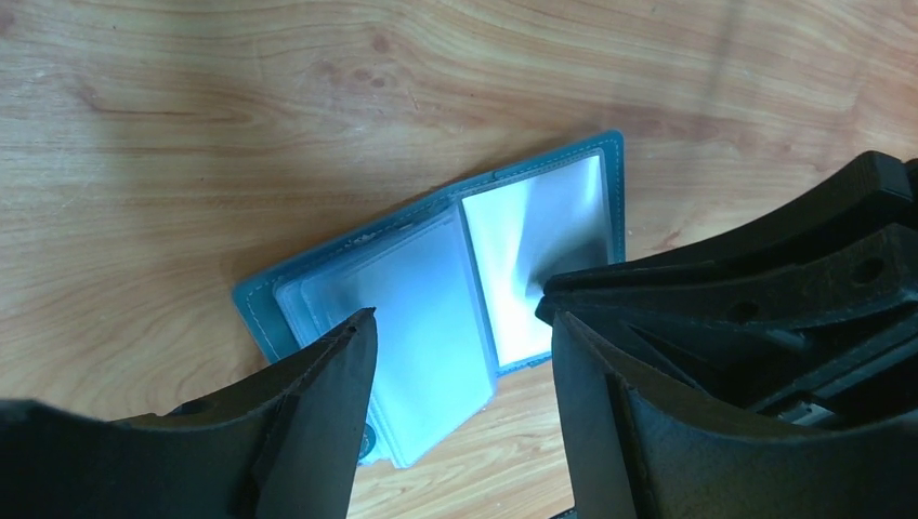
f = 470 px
The forward distance from the fingertips along the gripper's axis to the card holder @ x=447, y=264 is 29 mm.
